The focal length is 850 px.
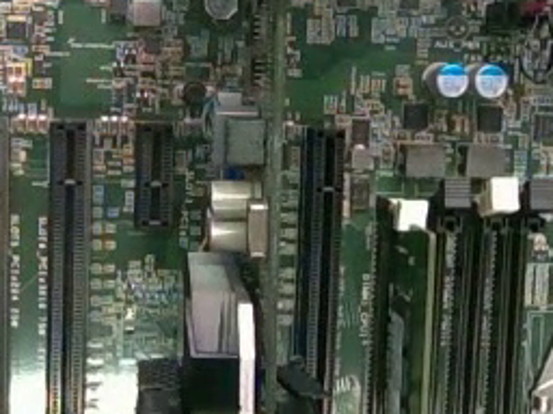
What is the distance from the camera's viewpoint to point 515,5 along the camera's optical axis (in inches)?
8.39

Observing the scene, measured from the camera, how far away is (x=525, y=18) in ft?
0.699

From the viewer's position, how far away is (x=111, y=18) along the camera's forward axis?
0.202m

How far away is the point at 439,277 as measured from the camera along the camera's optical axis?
0.220 metres

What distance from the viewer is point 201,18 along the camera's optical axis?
8.09 inches

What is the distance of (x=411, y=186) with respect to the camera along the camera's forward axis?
0.713ft

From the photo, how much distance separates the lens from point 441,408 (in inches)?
8.98

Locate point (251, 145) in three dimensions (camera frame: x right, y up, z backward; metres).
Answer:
(-0.005, 0.012, -0.160)

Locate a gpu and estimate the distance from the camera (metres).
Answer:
(221, 384), 0.132 metres

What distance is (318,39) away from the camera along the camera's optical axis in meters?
0.210

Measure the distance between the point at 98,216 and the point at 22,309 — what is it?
0.030m

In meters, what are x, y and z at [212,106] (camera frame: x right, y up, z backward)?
(-0.016, 0.024, -0.205)

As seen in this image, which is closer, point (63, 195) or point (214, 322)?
point (214, 322)

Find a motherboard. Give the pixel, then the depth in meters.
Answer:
(81, 50), 0.202 meters

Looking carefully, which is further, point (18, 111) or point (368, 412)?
point (368, 412)

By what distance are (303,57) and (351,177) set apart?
0.032 m

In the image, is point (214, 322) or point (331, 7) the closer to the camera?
point (214, 322)

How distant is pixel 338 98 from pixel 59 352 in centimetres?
9.4

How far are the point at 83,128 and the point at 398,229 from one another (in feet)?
0.259
